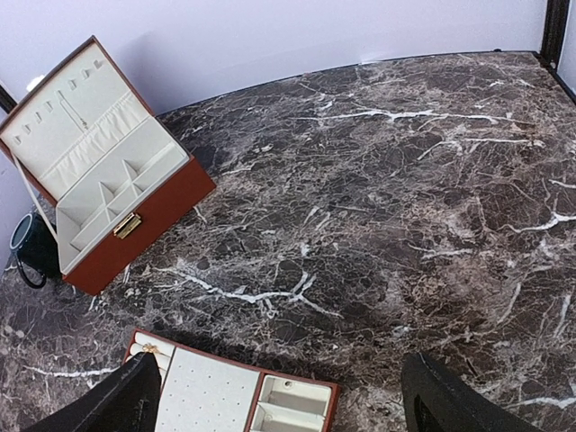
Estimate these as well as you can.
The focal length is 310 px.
viewer distance to the spot at pixel 378,325 (cm) ... 23.6
the dark green cup at 27,246 to the spot at pixel 221,249 straight line (cm) ... 33.3
viewer distance to the dark green cup at 27,246 (cm) ... 37.0
range to the spot at pixel 221,249 (cm) ... 33.4
distance camera to the spot at pixel 328,391 (cm) ... 20.1
foreground pick, the spot at pixel 29,63 vs the spot at pixel 346,129 ... spot at pixel 346,129
lens-to-spot at pixel 227,78 distance (cm) ... 53.3
the spot at pixel 328,391 → the spot at pixel 227,78 length (cm) ... 52.7
